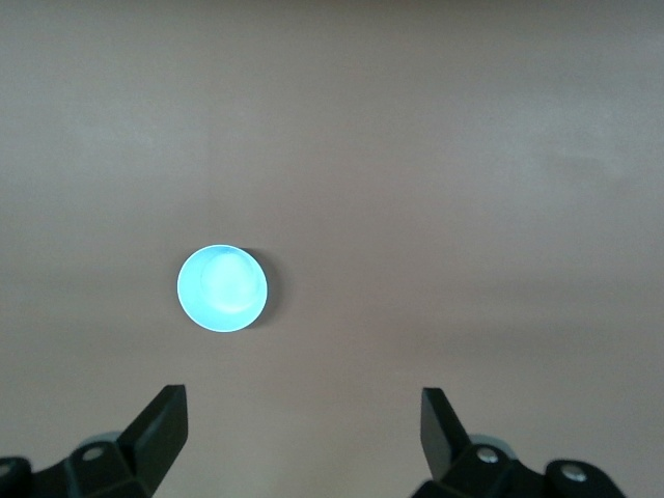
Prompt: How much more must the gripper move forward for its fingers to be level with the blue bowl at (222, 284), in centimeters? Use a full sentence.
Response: Looking down the gripper's axis, the fingertips are behind the blue bowl at (222, 284) by 41 cm.

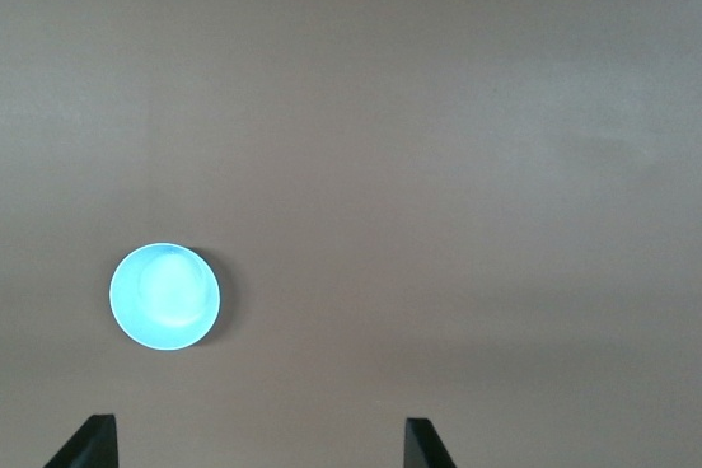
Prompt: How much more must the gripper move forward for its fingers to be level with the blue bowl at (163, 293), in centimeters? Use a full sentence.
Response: Looking down the gripper's axis, the fingertips are behind the blue bowl at (163, 293) by 41 cm.

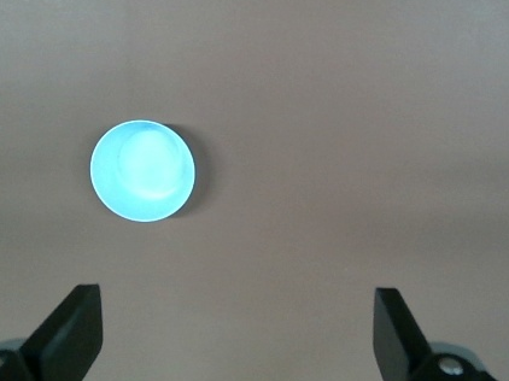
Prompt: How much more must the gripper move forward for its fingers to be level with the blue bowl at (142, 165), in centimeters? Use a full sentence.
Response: Looking down the gripper's axis, the fingertips are behind the blue bowl at (142, 165) by 41 cm.

